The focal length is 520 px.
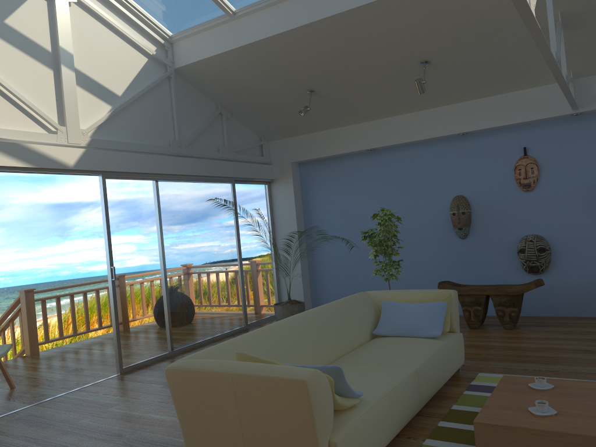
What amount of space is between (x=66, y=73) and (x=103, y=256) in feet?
23.8

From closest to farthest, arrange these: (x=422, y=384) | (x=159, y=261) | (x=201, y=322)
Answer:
1. (x=422, y=384)
2. (x=159, y=261)
3. (x=201, y=322)

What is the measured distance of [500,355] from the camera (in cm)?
447

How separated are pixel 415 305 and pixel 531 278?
254 centimetres

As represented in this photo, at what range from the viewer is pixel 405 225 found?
6.70 metres

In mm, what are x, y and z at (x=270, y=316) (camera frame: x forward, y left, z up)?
(7324, 392, -1325)

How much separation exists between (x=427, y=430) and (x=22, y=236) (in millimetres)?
9904

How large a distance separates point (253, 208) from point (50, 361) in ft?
10.3

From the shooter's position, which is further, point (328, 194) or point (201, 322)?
point (328, 194)

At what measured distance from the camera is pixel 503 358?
4397 millimetres

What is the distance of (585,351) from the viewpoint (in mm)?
4359

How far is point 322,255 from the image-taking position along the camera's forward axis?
24.2 feet

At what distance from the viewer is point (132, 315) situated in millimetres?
5264

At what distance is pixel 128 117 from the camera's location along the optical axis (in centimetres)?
546

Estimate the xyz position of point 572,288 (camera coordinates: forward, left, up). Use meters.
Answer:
(5.71, -3.04, -0.72)

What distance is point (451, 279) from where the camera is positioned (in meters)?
6.42

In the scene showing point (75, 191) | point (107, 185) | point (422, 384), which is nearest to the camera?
point (422, 384)

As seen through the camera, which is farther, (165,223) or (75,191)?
(75,191)

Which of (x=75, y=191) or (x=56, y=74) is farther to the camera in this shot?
(x=75, y=191)

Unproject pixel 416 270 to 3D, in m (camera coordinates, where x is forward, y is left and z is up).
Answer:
(6.66, -1.53, -0.60)

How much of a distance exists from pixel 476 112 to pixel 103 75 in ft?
13.5

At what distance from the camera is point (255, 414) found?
2388 millimetres

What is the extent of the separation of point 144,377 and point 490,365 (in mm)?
3116
